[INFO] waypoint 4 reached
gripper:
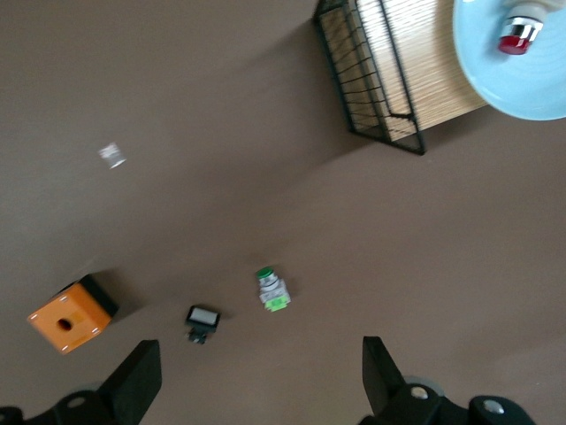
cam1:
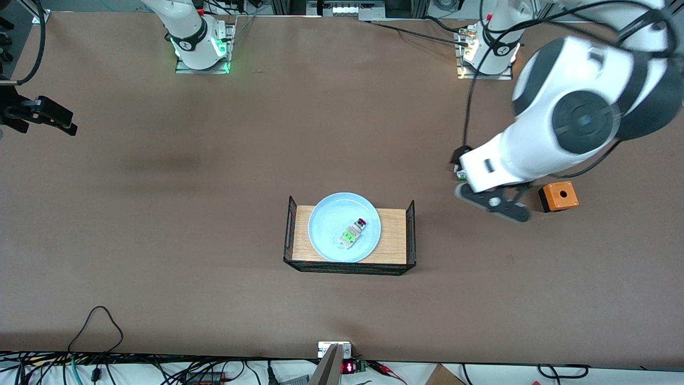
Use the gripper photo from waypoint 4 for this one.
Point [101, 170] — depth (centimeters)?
Roughly 48.7 cm
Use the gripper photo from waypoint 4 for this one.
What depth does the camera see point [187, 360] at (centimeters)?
Roughly 59.4 cm
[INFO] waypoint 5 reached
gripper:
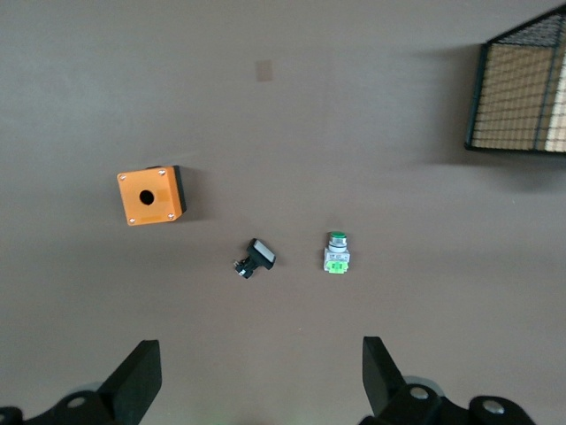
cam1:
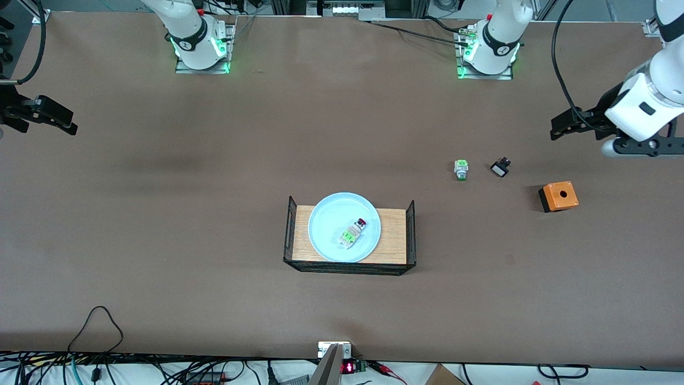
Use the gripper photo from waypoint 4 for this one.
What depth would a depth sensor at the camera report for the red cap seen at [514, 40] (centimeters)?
Roughly 28.7 cm
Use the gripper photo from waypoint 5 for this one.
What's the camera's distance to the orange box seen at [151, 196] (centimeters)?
Roughly 49.9 cm
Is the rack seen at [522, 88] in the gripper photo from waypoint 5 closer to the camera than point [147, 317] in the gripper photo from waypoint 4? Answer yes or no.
Yes
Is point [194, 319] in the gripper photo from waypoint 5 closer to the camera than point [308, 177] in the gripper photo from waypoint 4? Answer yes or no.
No
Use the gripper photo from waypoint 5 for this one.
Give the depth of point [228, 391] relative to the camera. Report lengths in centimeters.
Roughly 63.9 cm
